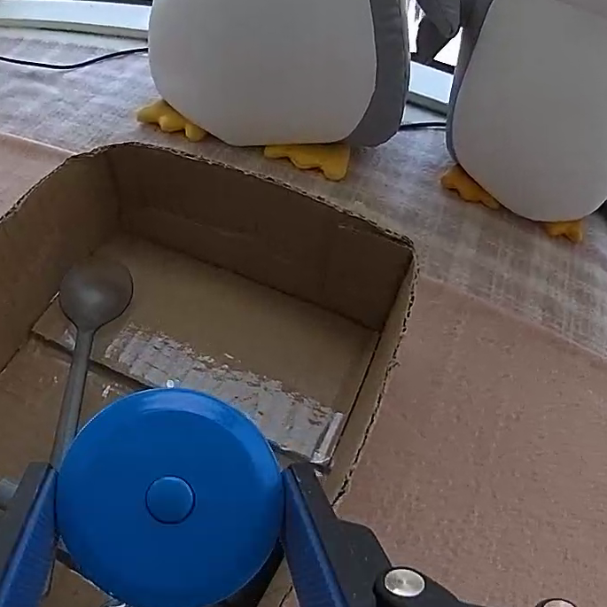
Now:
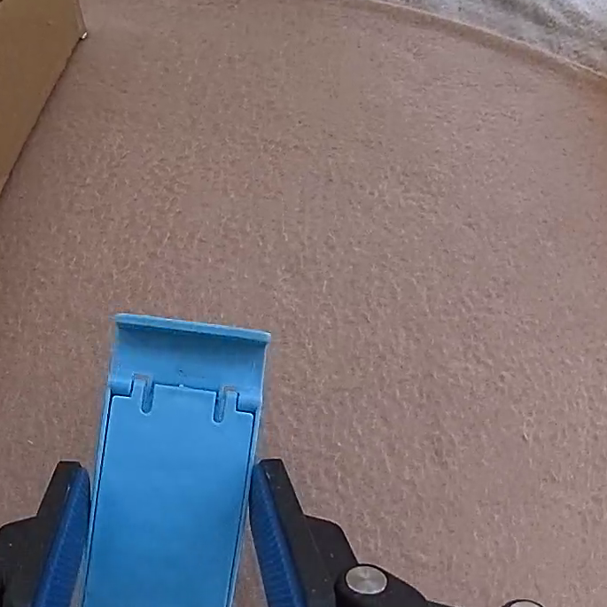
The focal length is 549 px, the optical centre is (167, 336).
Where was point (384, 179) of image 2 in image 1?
[599, 558]
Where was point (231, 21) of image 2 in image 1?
[509, 369]
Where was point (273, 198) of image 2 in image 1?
[526, 572]
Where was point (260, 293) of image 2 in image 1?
out of view
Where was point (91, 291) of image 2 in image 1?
out of view
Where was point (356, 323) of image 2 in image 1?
out of view
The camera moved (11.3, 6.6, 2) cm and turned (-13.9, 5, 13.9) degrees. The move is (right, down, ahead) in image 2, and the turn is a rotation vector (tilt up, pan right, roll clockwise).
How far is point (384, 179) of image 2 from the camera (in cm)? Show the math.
Same point in image 1: (599, 558)
Lens distortion: too large to triangulate
Estimated depth ≈ 18.8 cm
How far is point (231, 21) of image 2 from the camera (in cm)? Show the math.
Same point in image 1: (509, 369)
Lens distortion: too large to triangulate
Estimated depth ≈ 22.3 cm
